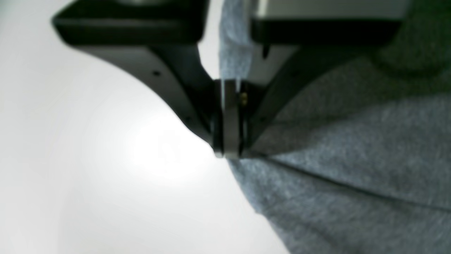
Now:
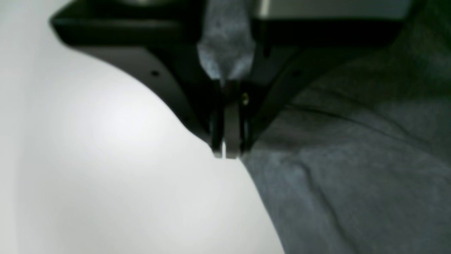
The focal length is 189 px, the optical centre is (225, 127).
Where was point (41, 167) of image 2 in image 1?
[90, 210]
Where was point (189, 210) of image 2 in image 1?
out of view
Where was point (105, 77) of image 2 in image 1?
[158, 113]
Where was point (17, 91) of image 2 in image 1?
[70, 129]
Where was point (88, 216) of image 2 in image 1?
out of view
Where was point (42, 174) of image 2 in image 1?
[91, 218]
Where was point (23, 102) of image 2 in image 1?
[76, 141]
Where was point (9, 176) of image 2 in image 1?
[56, 219]
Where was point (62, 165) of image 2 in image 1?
[112, 209]
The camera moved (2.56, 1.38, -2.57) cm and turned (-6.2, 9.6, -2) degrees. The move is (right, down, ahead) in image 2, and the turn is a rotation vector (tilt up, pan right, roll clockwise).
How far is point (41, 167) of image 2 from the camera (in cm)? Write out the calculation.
Same point in image 1: (90, 210)
Lens distortion: small
With the camera's turn undone = (90, 210) rotated by (6.2, -9.6, 2) degrees = (40, 191)
Disparity in y = 191 - 167 = 24 px
Pixels from centre = 191 - 127 = 64 px
Depth = (focal length * move down - pixels from centre * move ahead) / disparity = (189 * 1.38 - 64 * (-2.57)) / 24 = (260.82 - (-164.48)) / 24 = 425.3 / 24 = 17.7 cm
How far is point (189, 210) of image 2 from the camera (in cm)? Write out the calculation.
Same point in image 1: out of view, so can't triangulate
Depth ≈ 17.1 cm
